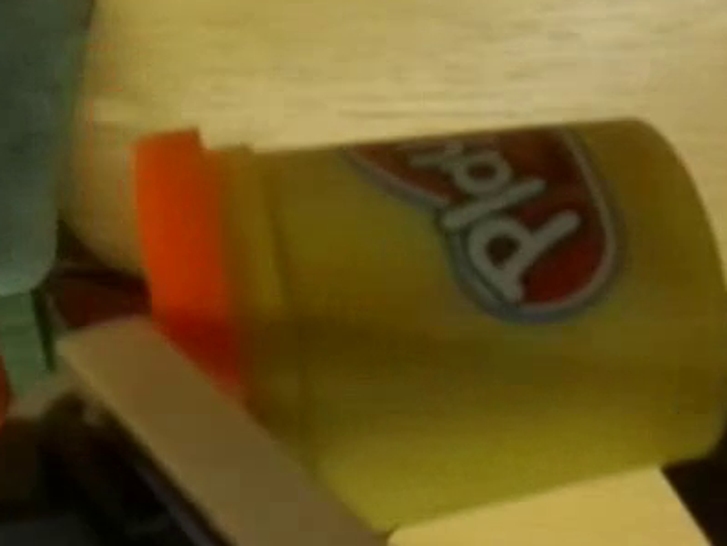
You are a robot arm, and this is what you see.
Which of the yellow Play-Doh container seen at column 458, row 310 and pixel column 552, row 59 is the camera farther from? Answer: Pixel column 552, row 59.
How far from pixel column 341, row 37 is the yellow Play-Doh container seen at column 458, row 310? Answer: Approximately 16.5 cm.
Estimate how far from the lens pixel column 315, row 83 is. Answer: Approximately 29.9 cm.
